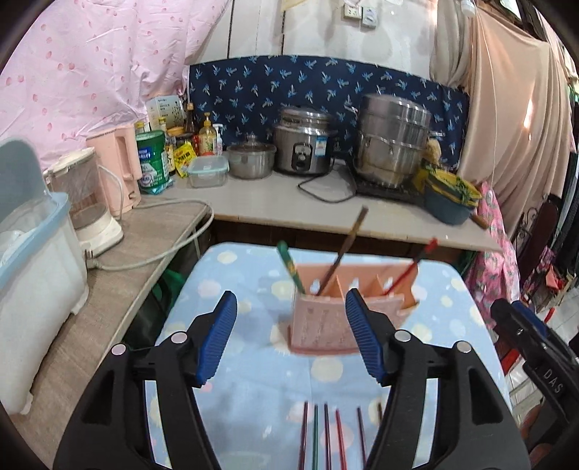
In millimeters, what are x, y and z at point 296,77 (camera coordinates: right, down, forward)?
(29, -720, 840)

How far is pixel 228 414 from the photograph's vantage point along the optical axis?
0.226 meters

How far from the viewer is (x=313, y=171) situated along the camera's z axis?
0.828m

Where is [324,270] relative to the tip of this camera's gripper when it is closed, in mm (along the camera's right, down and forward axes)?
(46, 14, 166)

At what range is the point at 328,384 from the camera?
0.906 ft

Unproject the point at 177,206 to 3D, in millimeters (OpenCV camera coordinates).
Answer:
(-310, -76, 556)

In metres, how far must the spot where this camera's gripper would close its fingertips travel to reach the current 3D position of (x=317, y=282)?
0.182

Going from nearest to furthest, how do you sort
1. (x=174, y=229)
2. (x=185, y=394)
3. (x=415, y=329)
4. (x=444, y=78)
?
(x=185, y=394) → (x=415, y=329) → (x=174, y=229) → (x=444, y=78)

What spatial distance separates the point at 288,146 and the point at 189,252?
0.508 meters

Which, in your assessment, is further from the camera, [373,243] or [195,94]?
[195,94]

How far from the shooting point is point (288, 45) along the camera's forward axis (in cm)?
82.1

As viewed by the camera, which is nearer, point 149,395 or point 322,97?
point 149,395

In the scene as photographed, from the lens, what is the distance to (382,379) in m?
0.060

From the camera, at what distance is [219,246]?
0.547 meters

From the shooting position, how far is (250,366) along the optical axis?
297 millimetres

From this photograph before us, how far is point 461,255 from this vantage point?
0.748 m

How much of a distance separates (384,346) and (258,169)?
78.6cm

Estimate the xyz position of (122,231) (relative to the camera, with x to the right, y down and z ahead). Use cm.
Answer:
(-39.2, -0.8, 41.5)

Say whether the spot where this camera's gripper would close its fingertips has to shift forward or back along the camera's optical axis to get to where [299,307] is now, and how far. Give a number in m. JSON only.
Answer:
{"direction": "forward", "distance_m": 0.128}

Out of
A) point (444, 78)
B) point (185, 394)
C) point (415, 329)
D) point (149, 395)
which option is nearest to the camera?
point (185, 394)

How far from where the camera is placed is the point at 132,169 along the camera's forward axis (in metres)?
0.458

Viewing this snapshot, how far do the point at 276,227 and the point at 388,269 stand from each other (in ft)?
1.295

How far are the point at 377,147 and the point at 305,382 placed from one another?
696 millimetres

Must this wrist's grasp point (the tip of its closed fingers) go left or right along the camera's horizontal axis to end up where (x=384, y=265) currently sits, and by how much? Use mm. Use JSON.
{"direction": "right", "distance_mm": 138}

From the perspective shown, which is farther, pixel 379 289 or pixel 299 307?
pixel 379 289

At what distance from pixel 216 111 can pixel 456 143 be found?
1.236 meters

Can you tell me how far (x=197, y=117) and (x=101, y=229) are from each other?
32.45 inches
